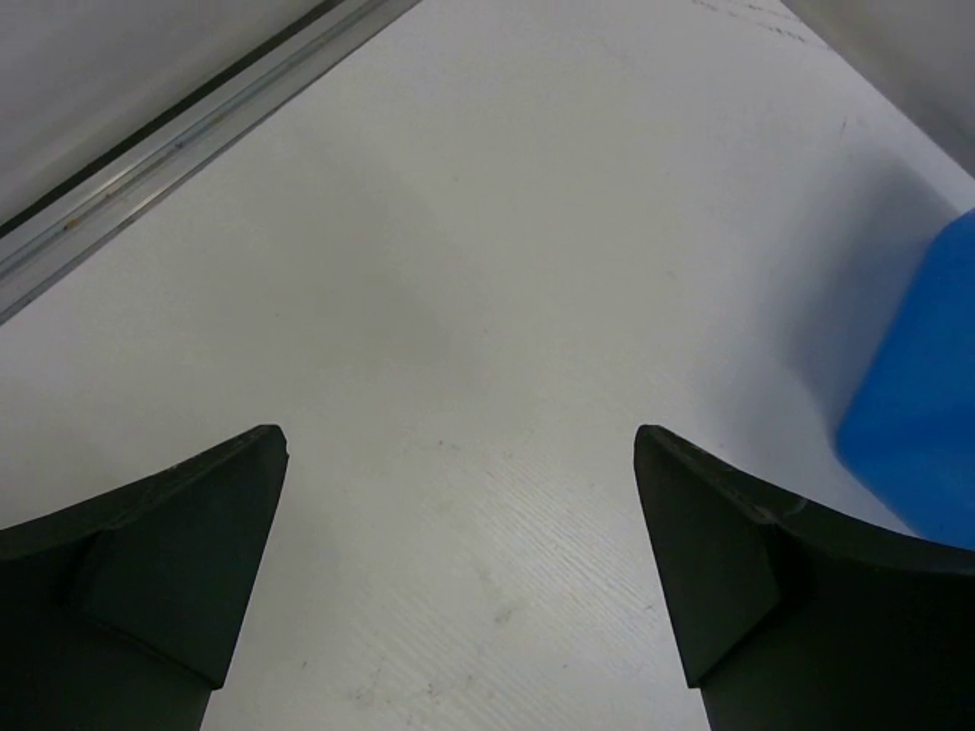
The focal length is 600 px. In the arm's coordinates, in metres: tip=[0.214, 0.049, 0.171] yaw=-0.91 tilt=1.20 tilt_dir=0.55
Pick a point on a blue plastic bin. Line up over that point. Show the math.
Blue plastic bin: pixel (905, 440)
Spot straight below the gripper: (394, 499)
Gap right in the image ≈ 0.288 m
Gap up in the image ≈ 0.033 m
Image right, in the arm's axes = (cos(yaw), sin(yaw)) = (cos(-0.91), sin(-0.91)) = (0.614, -0.790)
Image up, in the arm's axes = (-sin(yaw), cos(yaw)) = (0.790, 0.614)
Move = gap right × image right + gap up × image up = 0.288 × (0.614, -0.790) + 0.033 × (0.790, 0.614) = (0.203, -0.207) m
New position = tip + move = (0.214, 0.049) + (0.203, -0.207) = (0.417, -0.158) m
Length of the move = √(0.203² + (-0.207)²) = 0.290 m
Already lined up (within 0.02 m)? 0.290 ≥ 0.02, so no
